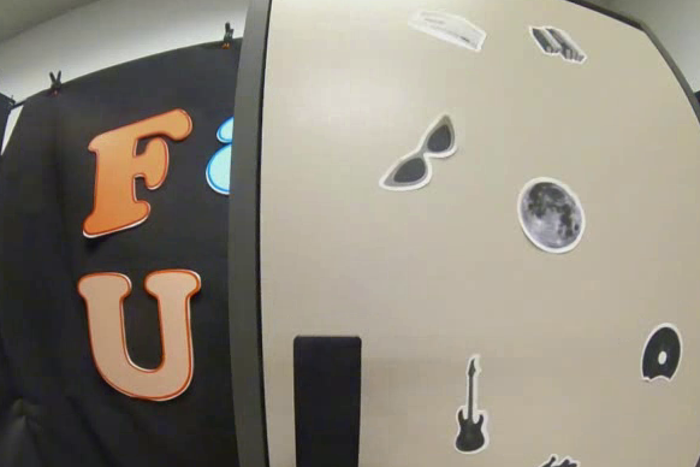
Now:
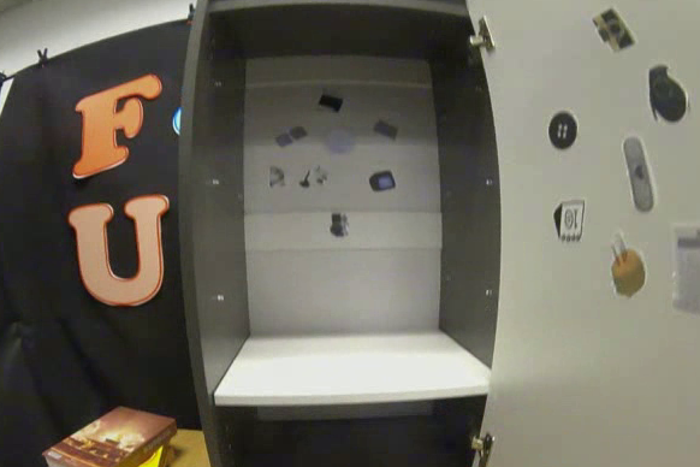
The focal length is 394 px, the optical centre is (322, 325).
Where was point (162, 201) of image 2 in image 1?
[192, 278]
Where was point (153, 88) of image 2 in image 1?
[181, 126]
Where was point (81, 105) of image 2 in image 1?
[95, 143]
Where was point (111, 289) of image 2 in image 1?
[130, 378]
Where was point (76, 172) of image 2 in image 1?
[87, 230]
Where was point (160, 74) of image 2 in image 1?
[190, 108]
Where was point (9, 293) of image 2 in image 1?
[12, 365]
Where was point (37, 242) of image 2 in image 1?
[44, 307]
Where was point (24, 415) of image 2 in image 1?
out of view
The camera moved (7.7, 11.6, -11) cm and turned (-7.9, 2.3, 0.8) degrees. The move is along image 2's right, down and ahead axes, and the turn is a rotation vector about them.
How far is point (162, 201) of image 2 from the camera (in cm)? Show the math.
Same point in image 1: (192, 278)
Lens distortion: too large to triangulate
Depth by eye ≈ 77.1 cm
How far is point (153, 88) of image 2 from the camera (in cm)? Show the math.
Same point in image 1: (181, 126)
Lens distortion: too large to triangulate
Depth by eye ≈ 69.8 cm
